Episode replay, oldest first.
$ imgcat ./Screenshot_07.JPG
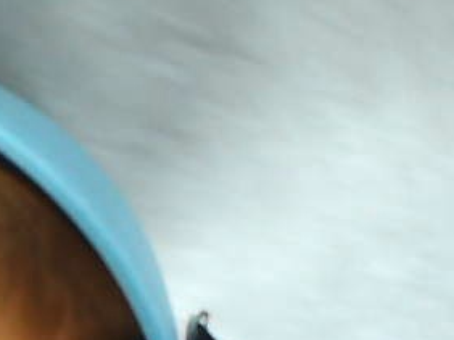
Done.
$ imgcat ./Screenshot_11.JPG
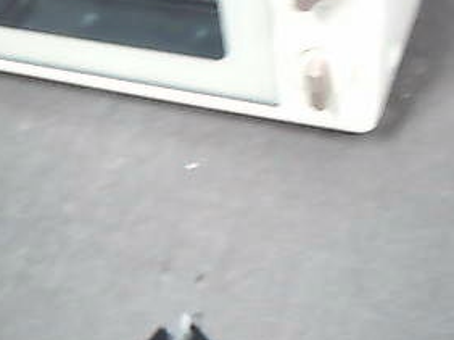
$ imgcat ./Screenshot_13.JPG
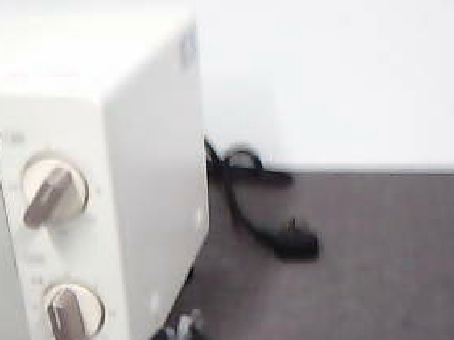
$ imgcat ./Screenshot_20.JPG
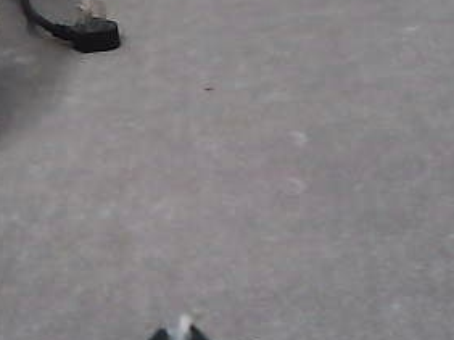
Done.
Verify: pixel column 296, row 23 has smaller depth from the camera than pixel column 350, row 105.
nope

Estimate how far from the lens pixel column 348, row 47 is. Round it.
In this image, the depth of pixel column 348, row 47 is roughly 56 centimeters.

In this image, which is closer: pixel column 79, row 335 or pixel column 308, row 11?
Looking at pixel column 79, row 335 and pixel column 308, row 11, what sits nearer the lens is pixel column 79, row 335.

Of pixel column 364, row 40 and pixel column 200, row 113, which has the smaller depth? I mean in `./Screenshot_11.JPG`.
Out of pixel column 364, row 40 and pixel column 200, row 113, closest to the camera is pixel column 364, row 40.

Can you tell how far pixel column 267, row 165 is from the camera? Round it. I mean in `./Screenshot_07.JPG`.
Pixel column 267, row 165 sits 17 centimeters from the camera.

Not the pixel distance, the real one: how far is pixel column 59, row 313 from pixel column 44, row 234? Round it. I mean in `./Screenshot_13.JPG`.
Going straight from pixel column 59, row 313 to pixel column 44, row 234 covers 4 centimeters.

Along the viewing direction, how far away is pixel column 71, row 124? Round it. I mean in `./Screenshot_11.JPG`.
Seen from the camera, pixel column 71, row 124 lies at a depth of 57 centimeters.

